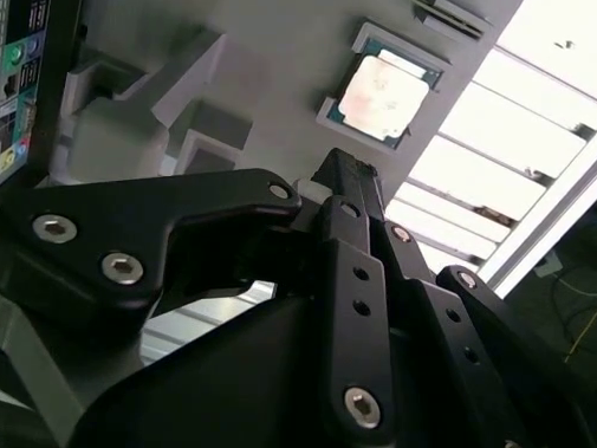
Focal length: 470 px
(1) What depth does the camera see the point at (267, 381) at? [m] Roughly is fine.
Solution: 0.07 metres.
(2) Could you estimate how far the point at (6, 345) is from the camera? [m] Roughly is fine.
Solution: 0.08 metres.
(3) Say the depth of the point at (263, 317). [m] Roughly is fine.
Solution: 0.08 metres.
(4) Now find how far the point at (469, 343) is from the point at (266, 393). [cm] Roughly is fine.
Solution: 4 centimetres.
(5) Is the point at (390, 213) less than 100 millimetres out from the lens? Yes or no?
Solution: No.
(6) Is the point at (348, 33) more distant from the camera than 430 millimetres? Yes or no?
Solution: No.
